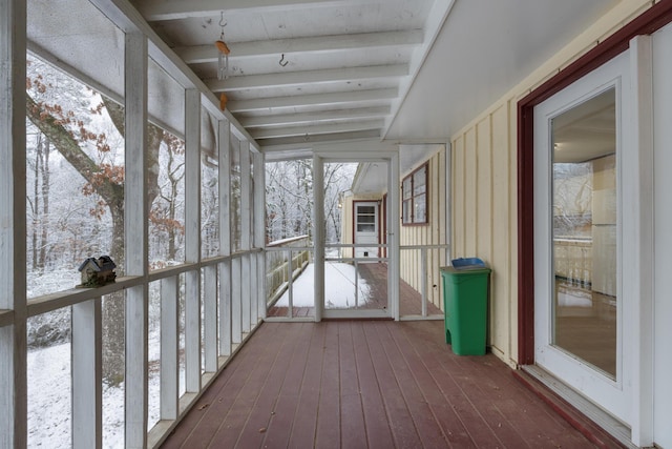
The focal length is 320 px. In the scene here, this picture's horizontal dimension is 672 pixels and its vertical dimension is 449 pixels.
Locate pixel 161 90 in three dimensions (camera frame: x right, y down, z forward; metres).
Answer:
(-1.12, -0.86, 2.04)

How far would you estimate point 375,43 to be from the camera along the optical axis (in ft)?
6.77

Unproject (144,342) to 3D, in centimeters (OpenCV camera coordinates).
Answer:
(-95, 59, 157)

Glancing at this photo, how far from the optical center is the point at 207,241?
8.32ft

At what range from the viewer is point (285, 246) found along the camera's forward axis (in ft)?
13.2

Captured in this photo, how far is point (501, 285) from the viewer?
2766 millimetres

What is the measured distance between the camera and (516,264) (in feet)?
8.29

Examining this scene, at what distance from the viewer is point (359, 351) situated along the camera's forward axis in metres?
2.92

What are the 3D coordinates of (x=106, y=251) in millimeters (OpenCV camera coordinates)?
(-1064, 127, 1468)

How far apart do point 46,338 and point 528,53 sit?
285 cm

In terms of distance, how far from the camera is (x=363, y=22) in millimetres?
1962

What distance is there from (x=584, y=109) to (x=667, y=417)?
1672 millimetres

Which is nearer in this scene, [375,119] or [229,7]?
[229,7]

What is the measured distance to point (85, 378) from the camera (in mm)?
1263

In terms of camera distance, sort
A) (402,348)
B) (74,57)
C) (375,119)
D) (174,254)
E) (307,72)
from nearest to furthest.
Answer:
(74,57), (174,254), (307,72), (402,348), (375,119)

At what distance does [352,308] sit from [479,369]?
167cm

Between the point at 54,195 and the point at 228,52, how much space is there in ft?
3.62

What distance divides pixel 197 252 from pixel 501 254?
96.3 inches

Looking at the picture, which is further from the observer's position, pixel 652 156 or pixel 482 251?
pixel 482 251

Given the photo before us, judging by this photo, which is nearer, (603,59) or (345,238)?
(603,59)

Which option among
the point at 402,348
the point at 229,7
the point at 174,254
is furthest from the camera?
the point at 402,348

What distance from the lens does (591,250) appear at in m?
1.96

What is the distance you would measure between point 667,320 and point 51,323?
258 cm
